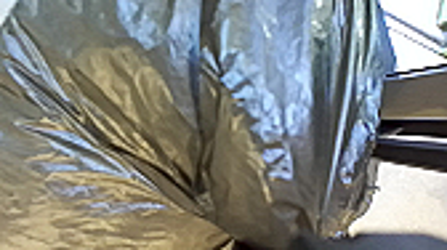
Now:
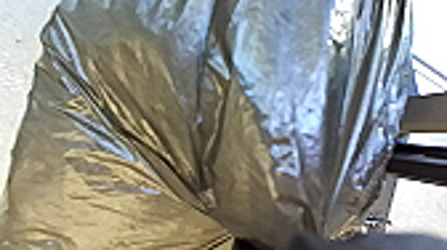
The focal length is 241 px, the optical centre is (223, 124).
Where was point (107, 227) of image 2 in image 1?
out of view
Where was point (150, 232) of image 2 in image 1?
out of view
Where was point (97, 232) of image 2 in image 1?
out of view
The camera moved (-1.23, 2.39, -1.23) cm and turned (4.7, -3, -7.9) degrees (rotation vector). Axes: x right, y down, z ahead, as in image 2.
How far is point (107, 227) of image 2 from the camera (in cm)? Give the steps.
Same point in image 1: out of view, so can't triangulate
Estimated depth ≈ 14.2 cm
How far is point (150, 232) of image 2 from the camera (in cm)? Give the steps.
Same point in image 1: out of view, so can't triangulate
Estimated depth ≈ 14.2 cm
